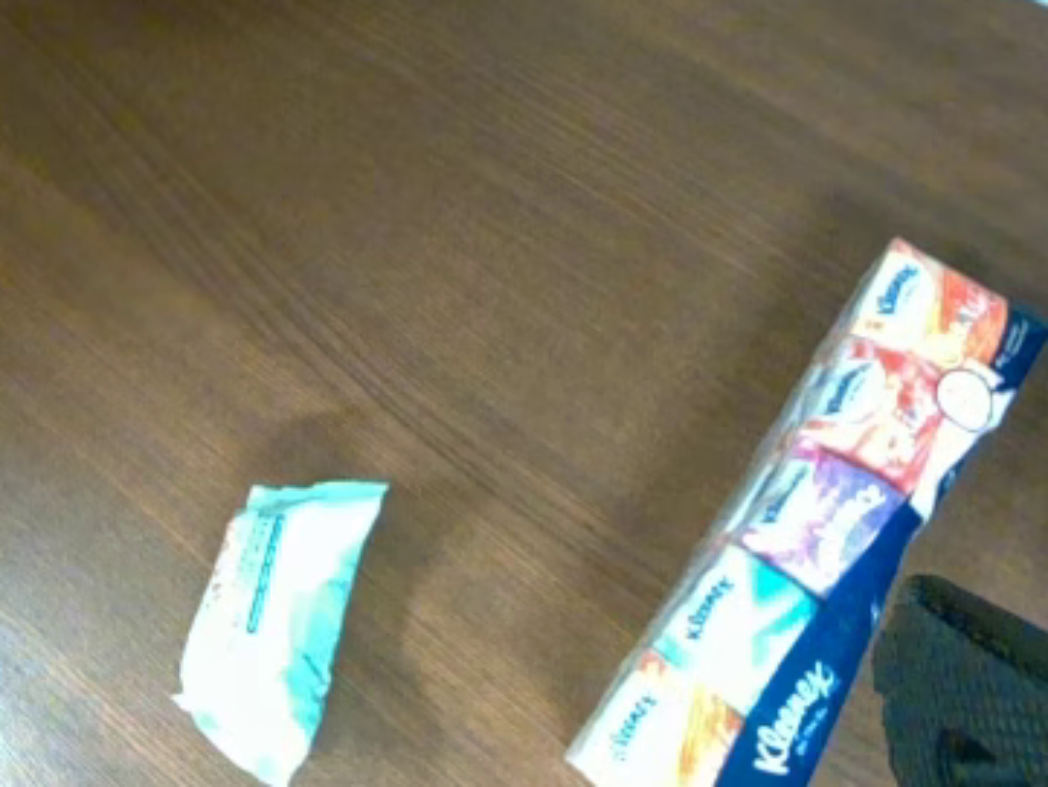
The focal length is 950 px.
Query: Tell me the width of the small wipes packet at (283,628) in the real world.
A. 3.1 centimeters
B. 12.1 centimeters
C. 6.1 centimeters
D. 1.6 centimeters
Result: C
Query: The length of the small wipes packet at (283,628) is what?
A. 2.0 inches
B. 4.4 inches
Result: B
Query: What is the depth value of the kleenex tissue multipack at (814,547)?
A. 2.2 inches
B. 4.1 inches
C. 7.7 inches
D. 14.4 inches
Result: D
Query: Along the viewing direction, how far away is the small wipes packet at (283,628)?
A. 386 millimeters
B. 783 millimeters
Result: A
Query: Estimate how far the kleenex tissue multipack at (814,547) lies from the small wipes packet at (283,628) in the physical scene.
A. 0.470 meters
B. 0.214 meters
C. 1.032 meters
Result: B
